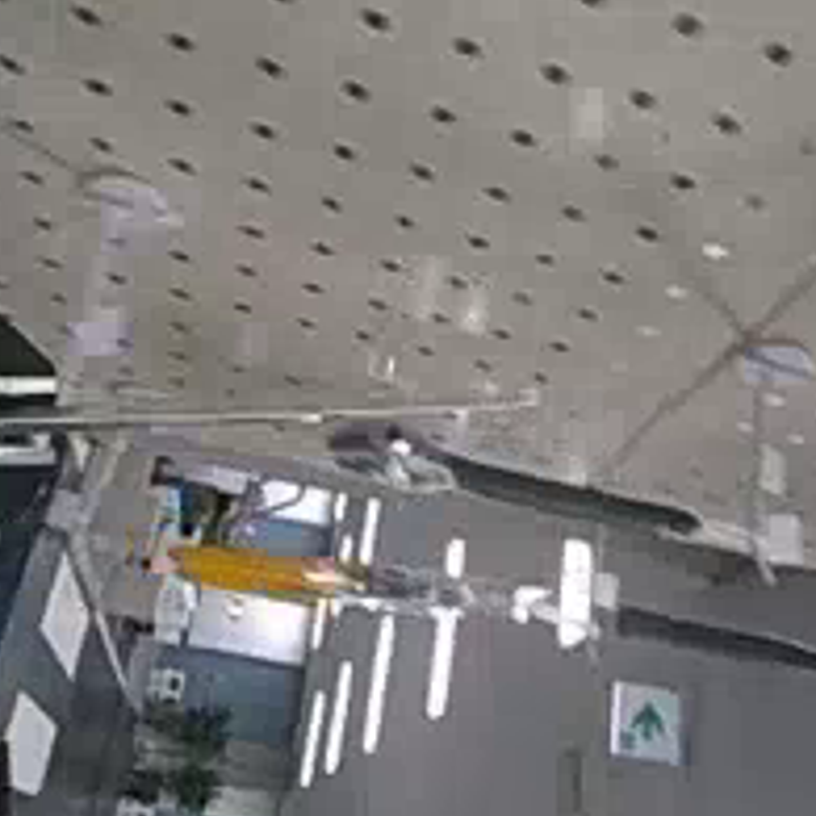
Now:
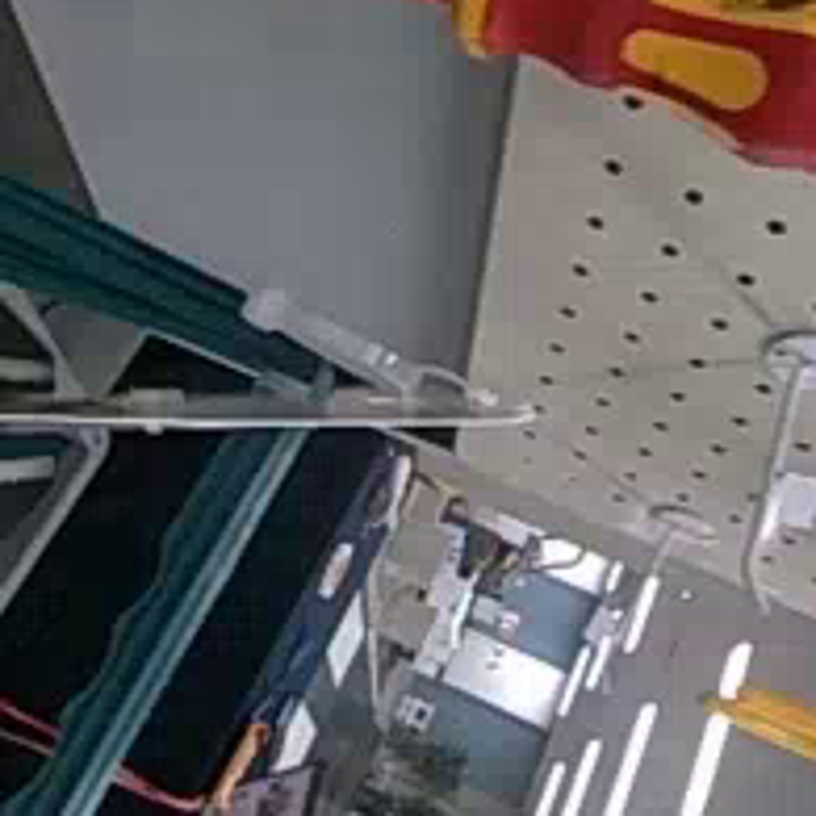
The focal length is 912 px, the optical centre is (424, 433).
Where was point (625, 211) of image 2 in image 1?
out of view
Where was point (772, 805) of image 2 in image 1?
[501, 678]
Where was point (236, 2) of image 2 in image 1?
out of view
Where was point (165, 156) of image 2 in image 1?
out of view
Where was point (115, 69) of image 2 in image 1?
out of view
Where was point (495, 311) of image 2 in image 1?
out of view
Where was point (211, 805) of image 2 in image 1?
out of view
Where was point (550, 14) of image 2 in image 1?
out of view
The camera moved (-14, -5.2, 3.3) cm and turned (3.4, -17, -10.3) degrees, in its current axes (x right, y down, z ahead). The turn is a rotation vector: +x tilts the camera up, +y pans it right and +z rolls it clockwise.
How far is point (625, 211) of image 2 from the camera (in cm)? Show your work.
In image 1: out of view, so can't triangulate
Estimated depth ≈ 32.5 cm
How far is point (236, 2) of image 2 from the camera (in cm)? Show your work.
In image 1: out of view, so can't triangulate
Estimated depth ≈ 35.8 cm
